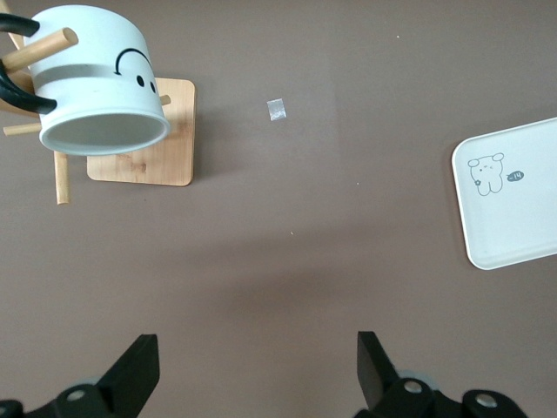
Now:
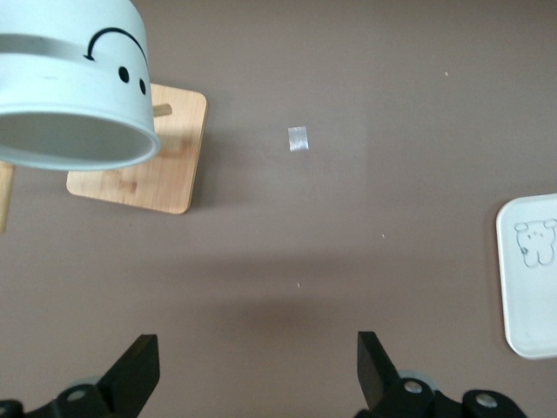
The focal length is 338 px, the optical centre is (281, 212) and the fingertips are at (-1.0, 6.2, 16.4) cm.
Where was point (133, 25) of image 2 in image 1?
[140, 43]
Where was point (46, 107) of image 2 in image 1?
[98, 111]
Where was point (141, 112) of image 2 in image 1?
[155, 106]
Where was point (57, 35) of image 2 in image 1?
[95, 61]
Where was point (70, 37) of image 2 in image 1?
[103, 61]
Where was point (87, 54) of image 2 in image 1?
[116, 71]
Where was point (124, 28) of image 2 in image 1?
[135, 47]
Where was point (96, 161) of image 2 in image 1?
[122, 146]
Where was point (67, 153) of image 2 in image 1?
[104, 142]
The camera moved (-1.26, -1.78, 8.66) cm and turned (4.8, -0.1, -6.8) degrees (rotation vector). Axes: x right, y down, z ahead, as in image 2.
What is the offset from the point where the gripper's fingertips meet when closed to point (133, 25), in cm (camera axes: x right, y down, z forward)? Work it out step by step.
In image 1: (140, 43)
Lens distortion: small
With the camera's turn undone = (140, 43) rotated by (-4.8, 0.1, 6.8) degrees = (165, 62)
Disparity in y = 62 - 25 = 37 px
Pixels from centre = 62 - 212 = -150 px
Depth = (focal length · move down - pixels from centre · move ahead) / disparity = (338 · (-1.78) - (-150) · 8.66) / 37 = (-601.64 - (-1299)) / 37 = 697.36 / 37 = 18.8 cm
Right of the camera ≈ -8.4 cm
Down from the camera ≈ -10.5 cm
From the fingertips = (right, down, depth) - fingertips = (-8.4, -10.5, 18.8) - (-1.0, 6.2, 16.4) = (-7.4, -16.7, 2.4) cm
Is that point where the fingertips would close? no
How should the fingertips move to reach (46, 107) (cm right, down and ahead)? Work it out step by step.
In image 1: (98, 111)
Lens distortion: small
With the camera's turn undone = (98, 111) rotated by (-4.8, 0.1, 6.8) degrees = (114, 121)
Disparity in x = 114 - 46 = 68 px
Pixels from centre = 114 - 281 = -167 px
Depth = (focal length · move right - pixels from centre · move ahead) / disparity = (338 · (-1.26) - (-167) · 8.66) / 68 = (-425.88 - (-1446.22)) / 68 = 1020.34 / 68 = 15.0 cm
Right of the camera = (x - centre x) · depth / focal length = (46 - 281) · 15.0 / 338 = -10.4 cm
Down from the camera = (y - centre y) · depth / focal length = (107 - 212) · 15.0 / 338 = -4.7 cm
From the fingertips = (right, down, depth) - fingertips = (-10.4, -4.7, 15.0) - (-1.0, 6.2, 16.4) = (-9.4, -10.9, -1.4) cm
Is that point where the fingertips would close? no
